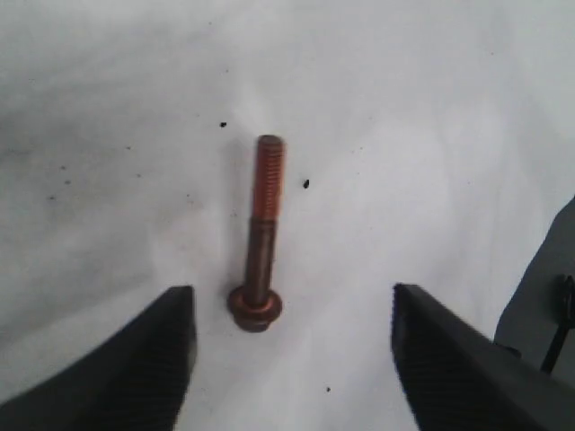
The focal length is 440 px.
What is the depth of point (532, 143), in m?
0.424
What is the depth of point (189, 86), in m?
0.155
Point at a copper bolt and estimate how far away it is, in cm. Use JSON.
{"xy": [254, 304], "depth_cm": 18.3}
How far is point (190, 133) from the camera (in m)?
0.157
